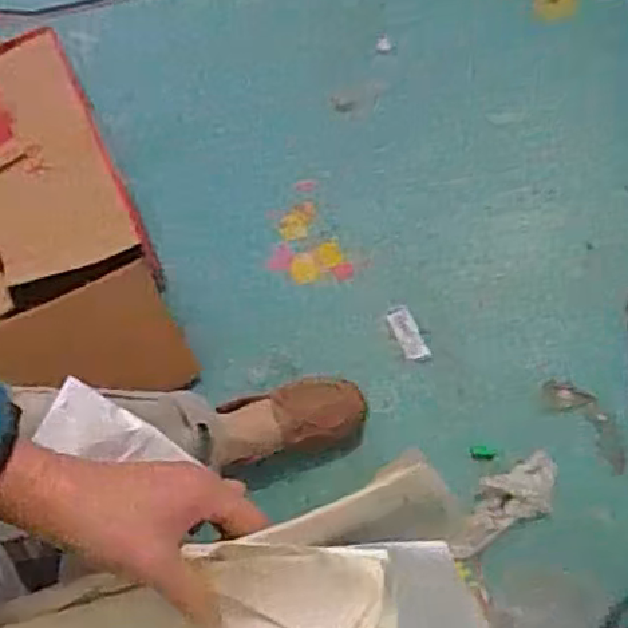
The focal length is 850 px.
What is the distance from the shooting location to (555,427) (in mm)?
1063

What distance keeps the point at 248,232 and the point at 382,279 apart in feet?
0.670

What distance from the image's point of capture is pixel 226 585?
0.419 m

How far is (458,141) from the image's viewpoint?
120.1 cm

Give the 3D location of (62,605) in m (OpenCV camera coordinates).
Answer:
(-0.131, 0.152, 0.439)

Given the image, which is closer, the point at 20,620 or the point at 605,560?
the point at 20,620

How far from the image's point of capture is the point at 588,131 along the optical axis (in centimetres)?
116.2

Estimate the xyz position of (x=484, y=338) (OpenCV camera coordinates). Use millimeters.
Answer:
(225, 32, 1114)

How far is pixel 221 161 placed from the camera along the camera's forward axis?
126.6 cm

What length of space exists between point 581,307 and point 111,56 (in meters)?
0.755

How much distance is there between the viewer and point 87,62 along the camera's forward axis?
1280 millimetres

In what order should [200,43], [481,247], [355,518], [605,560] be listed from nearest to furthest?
1. [355,518]
2. [605,560]
3. [481,247]
4. [200,43]

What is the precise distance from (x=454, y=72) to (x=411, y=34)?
0.083 m

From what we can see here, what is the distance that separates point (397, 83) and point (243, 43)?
0.232 metres

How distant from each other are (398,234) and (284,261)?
16.3cm

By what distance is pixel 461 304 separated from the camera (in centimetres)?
113.0

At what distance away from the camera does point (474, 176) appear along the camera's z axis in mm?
1183

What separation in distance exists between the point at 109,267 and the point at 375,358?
36.1cm

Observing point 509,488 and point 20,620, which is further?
point 509,488

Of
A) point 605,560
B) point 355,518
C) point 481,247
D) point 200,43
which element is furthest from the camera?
point 200,43

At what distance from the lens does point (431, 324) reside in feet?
3.722

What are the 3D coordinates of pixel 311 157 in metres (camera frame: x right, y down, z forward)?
(-0.003, -0.223, 1.241)

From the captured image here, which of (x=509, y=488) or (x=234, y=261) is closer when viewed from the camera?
(x=509, y=488)
